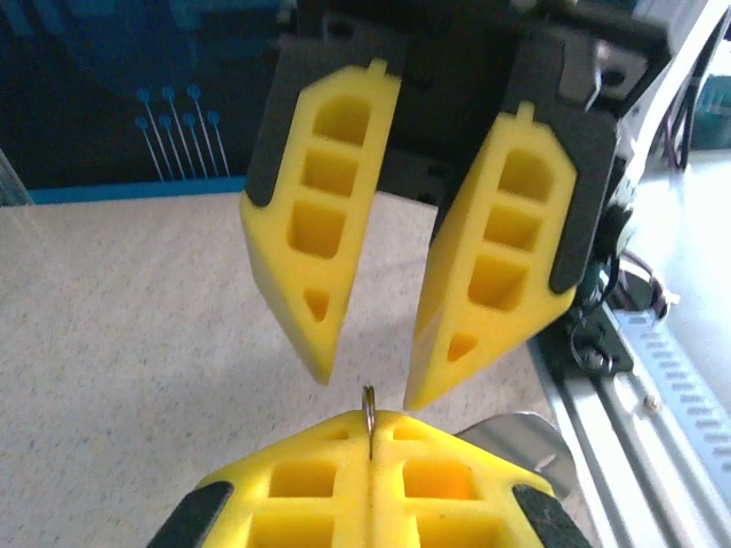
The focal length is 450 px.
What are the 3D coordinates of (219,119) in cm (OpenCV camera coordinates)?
(-21.5, -22.8, 65.4)

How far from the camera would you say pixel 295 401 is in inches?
14.65

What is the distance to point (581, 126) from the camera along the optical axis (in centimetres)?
9.3

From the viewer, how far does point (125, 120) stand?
2.149 feet

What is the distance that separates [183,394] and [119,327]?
127 mm

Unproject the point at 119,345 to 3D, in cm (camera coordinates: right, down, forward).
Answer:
(-24.2, 7.1, 43.4)

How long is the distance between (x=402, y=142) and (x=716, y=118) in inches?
28.55

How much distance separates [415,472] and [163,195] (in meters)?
0.705

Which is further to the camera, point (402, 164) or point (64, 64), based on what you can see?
point (64, 64)

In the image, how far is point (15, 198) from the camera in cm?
71.2

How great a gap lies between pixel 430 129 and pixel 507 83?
34 mm

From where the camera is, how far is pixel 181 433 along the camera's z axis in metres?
0.355

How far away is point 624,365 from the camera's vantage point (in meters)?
0.367

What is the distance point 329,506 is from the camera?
0.193ft

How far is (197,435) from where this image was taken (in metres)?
0.354

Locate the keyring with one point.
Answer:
[368, 409]

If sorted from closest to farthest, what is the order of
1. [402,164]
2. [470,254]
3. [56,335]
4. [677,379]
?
[470,254] < [402,164] < [677,379] < [56,335]

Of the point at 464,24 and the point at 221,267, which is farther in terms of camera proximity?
the point at 221,267
